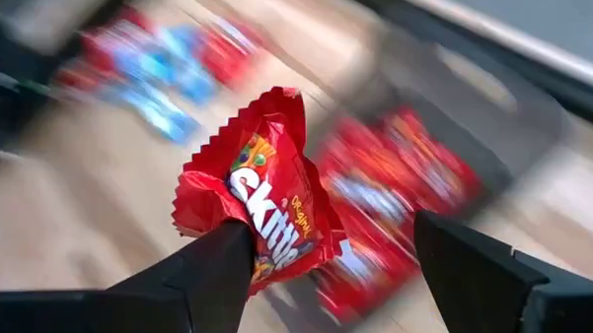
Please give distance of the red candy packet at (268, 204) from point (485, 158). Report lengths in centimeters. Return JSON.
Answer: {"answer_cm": 21.3}
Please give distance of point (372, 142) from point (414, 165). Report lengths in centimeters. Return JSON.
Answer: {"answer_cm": 4.1}
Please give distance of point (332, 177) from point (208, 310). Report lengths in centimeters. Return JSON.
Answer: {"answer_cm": 21.4}
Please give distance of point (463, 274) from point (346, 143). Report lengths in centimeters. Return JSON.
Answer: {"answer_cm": 21.2}
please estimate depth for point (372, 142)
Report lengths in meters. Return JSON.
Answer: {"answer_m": 0.275}
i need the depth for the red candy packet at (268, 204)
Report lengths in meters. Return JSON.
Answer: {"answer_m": 0.101}
